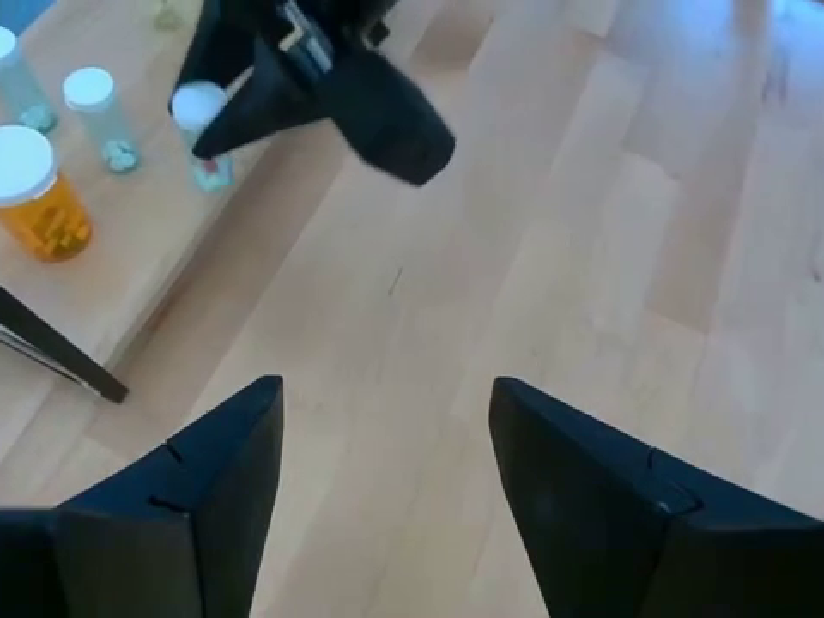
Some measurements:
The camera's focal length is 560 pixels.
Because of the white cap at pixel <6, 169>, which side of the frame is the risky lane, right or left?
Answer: Left.
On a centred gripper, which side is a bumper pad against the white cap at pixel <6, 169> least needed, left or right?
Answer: Right.
